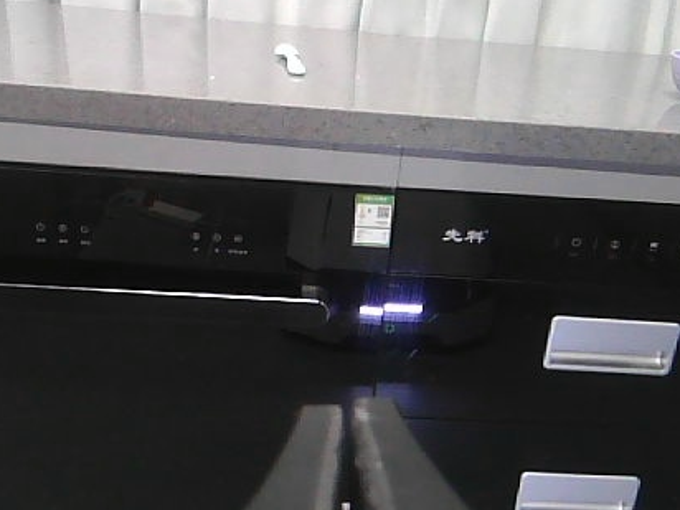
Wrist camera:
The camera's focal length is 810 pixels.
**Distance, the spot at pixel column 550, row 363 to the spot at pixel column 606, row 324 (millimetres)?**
About 85 millimetres.

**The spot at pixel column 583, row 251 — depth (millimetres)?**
About 986 millimetres.

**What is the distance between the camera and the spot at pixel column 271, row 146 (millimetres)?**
About 913 millimetres.

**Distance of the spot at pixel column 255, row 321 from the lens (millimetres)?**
About 971 millimetres.

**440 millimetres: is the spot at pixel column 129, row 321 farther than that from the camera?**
Yes.

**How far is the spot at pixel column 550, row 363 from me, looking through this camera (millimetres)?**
About 1045 millimetres.

